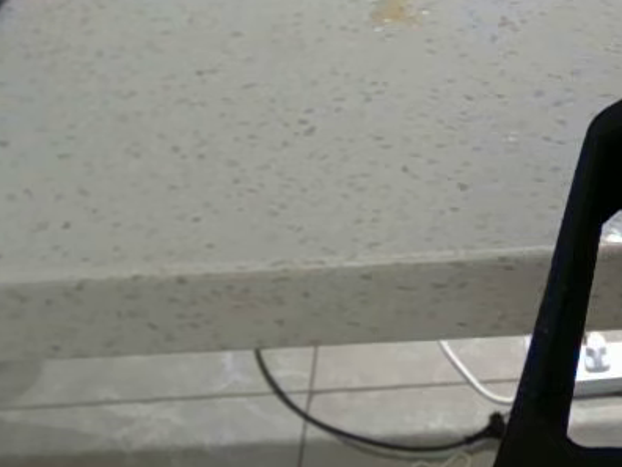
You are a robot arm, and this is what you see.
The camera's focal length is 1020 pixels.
The camera sees point (336, 186) at a depth of 367 millimeters.
The camera sees point (613, 417) at a depth of 1218 millimeters.
The camera sees point (102, 332) at a depth of 381 millimeters.
The camera sees point (33, 297) at a depth of 373 millimeters.
The camera sees point (225, 147) at a depth of 394 millimeters.
The camera sees point (140, 153) at a depth of 400 millimeters.
Point (192, 159) sits 391 millimeters from the camera.
A straight line from point (140, 153) to point (192, 159) would be 21 millimeters long.
